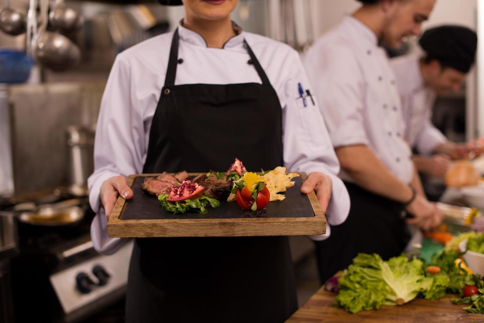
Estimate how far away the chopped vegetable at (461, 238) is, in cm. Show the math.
Opposite edges: (445, 249), (482, 232)
True size ≈ 15.7 cm
Size in the image = sqrt((482 - 445)^2 + (249 - 232)^2) = 41 px
Focal length ≈ 500 px
Depth = focal length * true size / size in the image = 500 * 15.7 / 41 = 191.5 cm
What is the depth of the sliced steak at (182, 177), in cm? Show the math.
Opposite edges: (176, 179), (188, 173)
True size ≈ 3.4 cm
Size in the image = sqrt((188 - 176)^2 + (179 - 173)^2) = 13 px
Depth = focal length * true size / size in the image = 500 * 3.4 / 13 = 130.8 cm
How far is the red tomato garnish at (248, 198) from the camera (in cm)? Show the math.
Opposite edges: (235, 196), (269, 196)
True size ≈ 7.9 cm
Size in the image = 269 - 235 = 34 px
Depth = focal length * true size / size in the image = 500 * 7.9 / 34 = 116.2 cm
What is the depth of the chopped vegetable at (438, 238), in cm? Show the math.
Opposite edges: (424, 232), (448, 241)
True size ≈ 11.6 cm
Size in the image = sqrt((448 - 424)^2 + (241 - 232)^2) = 26 px
Depth = focal length * true size / size in the image = 500 * 11.6 / 26 = 223.1 cm
